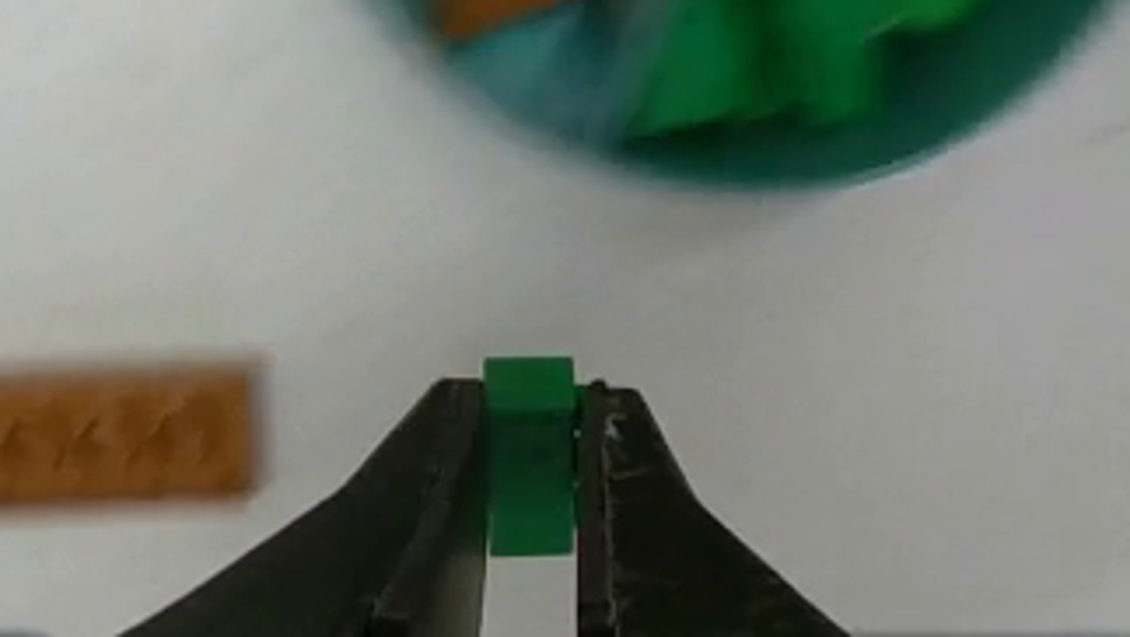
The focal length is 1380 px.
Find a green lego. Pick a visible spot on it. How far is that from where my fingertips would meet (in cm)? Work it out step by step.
Where the fingertips would meet: at (536, 416), depth ~ 14.9 cm
Green lego: at (530, 390), depth ~ 14.1 cm
Ahead = object depth - fingertip depth = 14.1 - 14.9 = -0.8 cm
Right of the fingertips ~ 0.0 cm
Down from the fingertips ~ -0.4 cm
Straight-line distance = sqrt(ahead**2 + right**2 + down**2) = sqrt((-0.8)**2 + 0.0**2 + (-0.4)**2) = 0.9 cm
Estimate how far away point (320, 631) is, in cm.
8.1
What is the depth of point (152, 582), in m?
0.319
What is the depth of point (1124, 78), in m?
0.321
